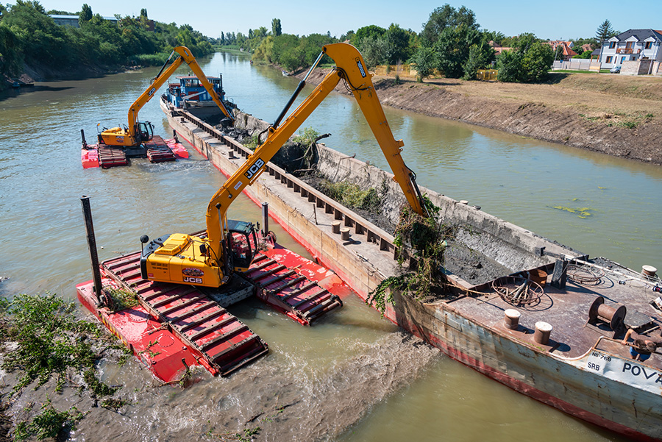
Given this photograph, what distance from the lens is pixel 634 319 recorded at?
7.57 meters

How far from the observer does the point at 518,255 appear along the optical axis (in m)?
11.4

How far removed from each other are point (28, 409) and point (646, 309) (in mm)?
12113

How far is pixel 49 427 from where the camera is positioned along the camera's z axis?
6715 millimetres

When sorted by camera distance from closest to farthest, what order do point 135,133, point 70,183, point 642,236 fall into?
point 642,236, point 70,183, point 135,133

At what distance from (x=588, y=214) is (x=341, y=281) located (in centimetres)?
1164

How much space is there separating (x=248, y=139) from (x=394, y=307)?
17889 mm

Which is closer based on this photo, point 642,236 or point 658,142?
point 642,236

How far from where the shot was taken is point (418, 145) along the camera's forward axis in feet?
94.2

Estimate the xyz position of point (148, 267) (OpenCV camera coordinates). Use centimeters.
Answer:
(-448, 114, 973)

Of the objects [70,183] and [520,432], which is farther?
[70,183]

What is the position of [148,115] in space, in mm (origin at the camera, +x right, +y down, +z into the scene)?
(-17674, -10171, 38250)

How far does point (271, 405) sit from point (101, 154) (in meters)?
20.4

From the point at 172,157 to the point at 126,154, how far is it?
9.16ft

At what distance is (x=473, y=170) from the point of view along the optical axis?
22.3m

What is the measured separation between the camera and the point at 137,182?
65.7ft

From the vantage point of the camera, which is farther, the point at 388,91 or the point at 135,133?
the point at 388,91

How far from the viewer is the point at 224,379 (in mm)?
8109

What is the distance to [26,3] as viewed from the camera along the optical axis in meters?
76.7

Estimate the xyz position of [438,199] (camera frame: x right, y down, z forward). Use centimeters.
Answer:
(380, -75, 1395)

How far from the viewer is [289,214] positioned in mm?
14805

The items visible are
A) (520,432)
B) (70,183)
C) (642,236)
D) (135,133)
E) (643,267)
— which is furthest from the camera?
(135,133)

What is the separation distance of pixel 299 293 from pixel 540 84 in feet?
150
